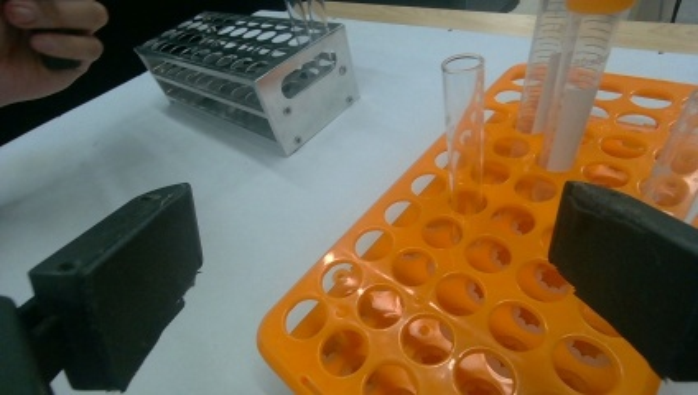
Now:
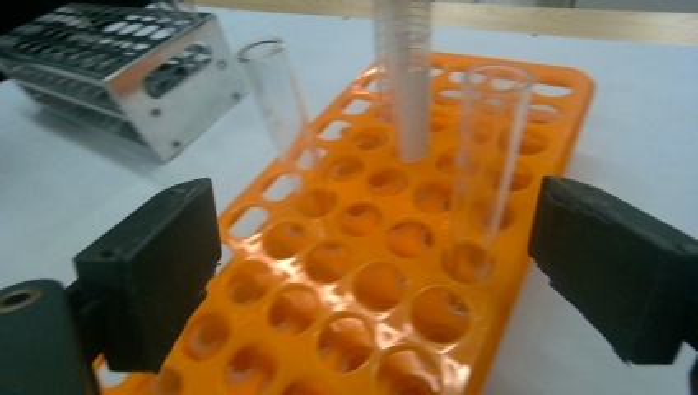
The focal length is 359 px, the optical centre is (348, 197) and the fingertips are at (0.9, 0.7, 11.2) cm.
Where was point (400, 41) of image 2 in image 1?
[571, 61]
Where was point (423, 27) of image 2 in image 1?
[602, 48]
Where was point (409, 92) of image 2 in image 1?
[572, 107]
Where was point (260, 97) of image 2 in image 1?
[446, 106]
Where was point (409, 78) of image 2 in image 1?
[575, 94]
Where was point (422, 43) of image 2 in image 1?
[598, 64]
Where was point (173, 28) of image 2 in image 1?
[308, 37]
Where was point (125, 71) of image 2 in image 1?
[270, 73]
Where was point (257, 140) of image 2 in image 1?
[371, 141]
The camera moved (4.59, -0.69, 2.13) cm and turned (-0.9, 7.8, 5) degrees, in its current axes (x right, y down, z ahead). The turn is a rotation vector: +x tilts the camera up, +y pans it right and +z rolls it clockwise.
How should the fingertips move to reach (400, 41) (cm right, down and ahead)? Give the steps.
In image 1: (571, 61)
Lens distortion: small
Without the rotation = (571, 61) rotated by (0.9, -7.8, -5) degrees = (498, 48)
Shift in x = 498 - 400 = 98 px
Pixels from centre = 498 - 348 = 150 px
Depth = (focal length * move right - pixels from centre * move ahead) / shift = (359 * 4.59 - 150 * 2.13) / 98 = (1647.81 - 319.5) / 98 = 1328.31 / 98 = 13.6 cm
Right of the camera = (x - centre x) * depth / focal length = (400 - 348) * 13.6 / 359 = 2.0 cm
Down from the camera = (y - centre y) * depth / focal length = (41 - 197) * 13.6 / 359 = -5.9 cm
Offset = (right, down, depth) - fingertips = (2.0, -5.9, 13.6) - (0.9, 0.7, 11.2) = (1.1, -6.6, 2.4) cm
Between the fingers? no
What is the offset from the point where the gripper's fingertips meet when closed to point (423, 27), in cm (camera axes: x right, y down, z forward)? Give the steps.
In image 1: (602, 48)
Lens distortion: small
Without the rotation = (602, 48) rotated by (0.9, -7.8, -5) degrees = (523, 35)
Shift in x = 523 - 423 = 100 px
Pixels from centre = 523 - 348 = 175 px
Depth = (focal length * move right - pixels from centre * move ahead) / shift = (359 * 4.59 - 175 * 2.13) / 100 = (1647.81 - 372.75) / 100 = 1275.06 / 100 = 12.8 cm
Right of the camera = (x - centre x) * depth / focal length = (423 - 348) * 12.8 / 359 = 2.7 cm
Down from the camera = (y - centre y) * depth / focal length = (27 - 197) * 12.8 / 359 = -6.1 cm
Offset = (right, down, depth) - fingertips = (2.7, -6.1, 12.8) - (0.9, 0.7, 11.2) = (1.8, -6.8, 1.6) cm
Between the fingers? no
